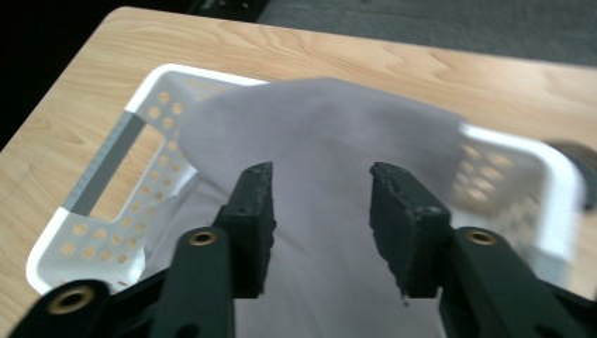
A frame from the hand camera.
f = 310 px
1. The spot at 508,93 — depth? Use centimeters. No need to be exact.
Around 22 centimeters.
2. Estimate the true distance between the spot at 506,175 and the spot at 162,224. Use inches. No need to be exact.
It's about 10 inches.
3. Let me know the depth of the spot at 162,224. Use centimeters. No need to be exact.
That's 26 centimeters.
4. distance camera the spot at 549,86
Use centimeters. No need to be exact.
Roughly 21 centimeters from the viewpoint.
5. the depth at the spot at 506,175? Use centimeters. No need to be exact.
I'd say 16 centimeters.
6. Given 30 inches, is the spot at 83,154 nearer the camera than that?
Yes
